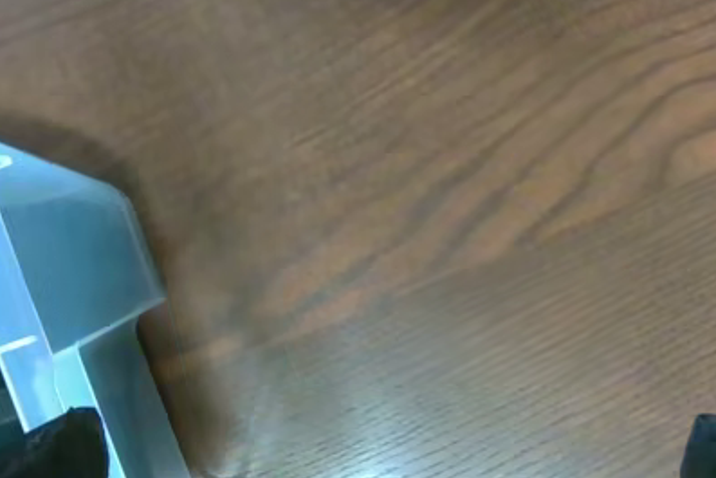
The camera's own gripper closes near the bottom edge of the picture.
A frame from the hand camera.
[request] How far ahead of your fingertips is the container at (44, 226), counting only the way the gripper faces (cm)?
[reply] 10.0
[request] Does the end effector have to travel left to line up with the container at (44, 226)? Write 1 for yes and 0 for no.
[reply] 1
